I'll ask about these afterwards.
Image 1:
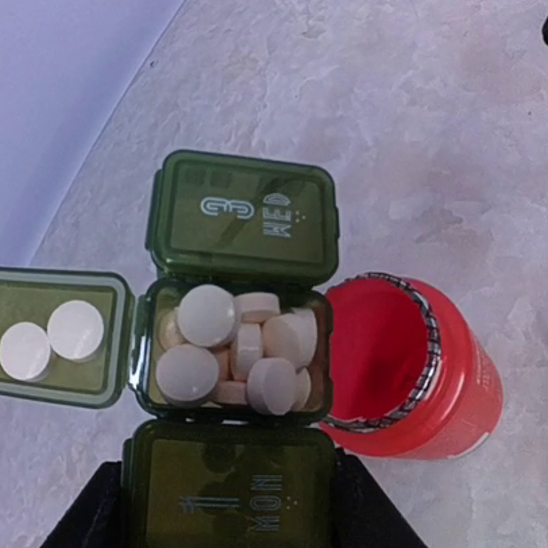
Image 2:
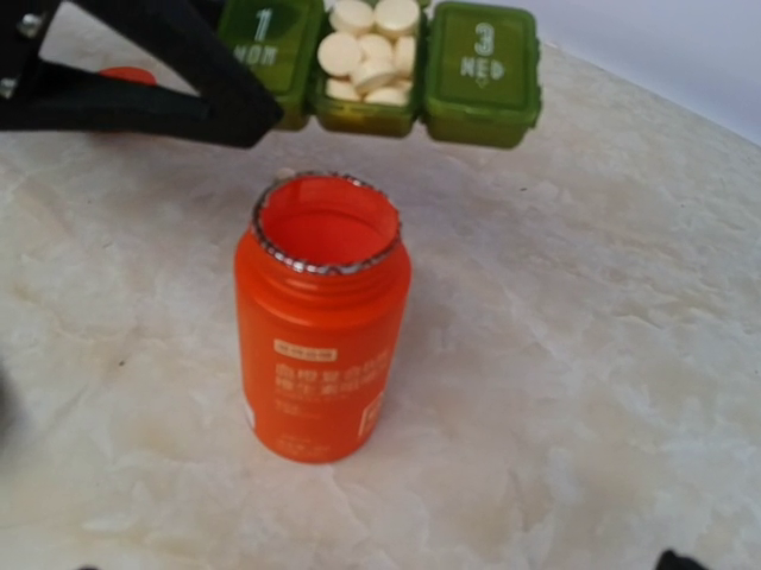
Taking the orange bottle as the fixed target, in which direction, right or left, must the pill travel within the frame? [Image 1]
Right.
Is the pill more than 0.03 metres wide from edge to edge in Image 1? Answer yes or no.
No.
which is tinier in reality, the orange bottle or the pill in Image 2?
The pill.
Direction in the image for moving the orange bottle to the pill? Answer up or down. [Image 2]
Up.
